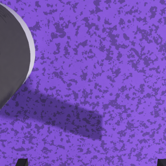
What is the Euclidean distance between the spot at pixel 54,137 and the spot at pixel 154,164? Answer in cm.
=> 8cm.
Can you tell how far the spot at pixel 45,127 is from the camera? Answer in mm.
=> 139mm.
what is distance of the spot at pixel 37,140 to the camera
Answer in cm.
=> 14cm.
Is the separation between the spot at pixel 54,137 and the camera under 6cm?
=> No.
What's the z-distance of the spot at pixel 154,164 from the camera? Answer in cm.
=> 15cm.
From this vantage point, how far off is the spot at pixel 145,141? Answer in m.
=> 0.15m.
